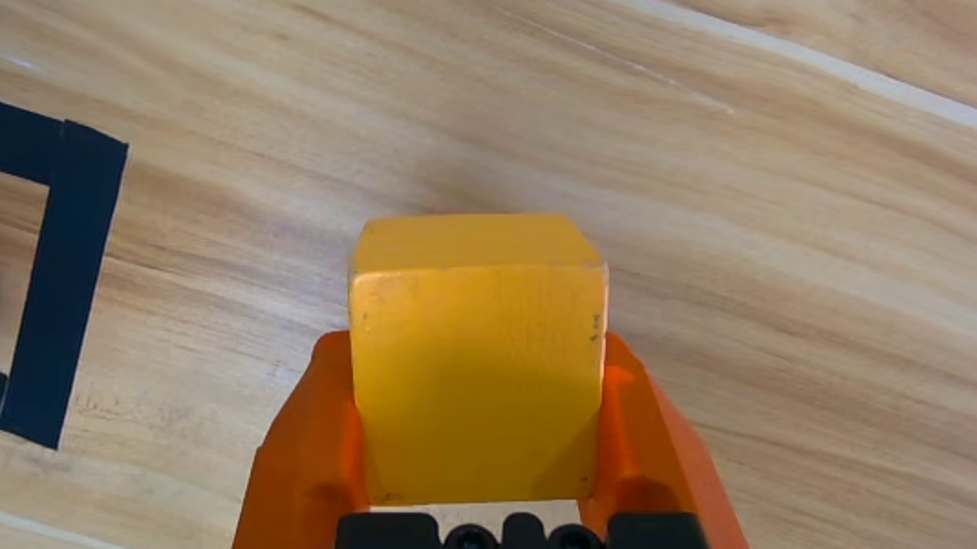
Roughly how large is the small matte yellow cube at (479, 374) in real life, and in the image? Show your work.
Actual size ≈ 4.9 cm
Edges: (477, 217), (482, 500)
Size in pixels = sqrt((482 - 477)^2 + (500 - 217)^2) = 283 px
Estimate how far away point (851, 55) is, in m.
0.21
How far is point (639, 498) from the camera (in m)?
0.10
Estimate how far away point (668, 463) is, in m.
0.10
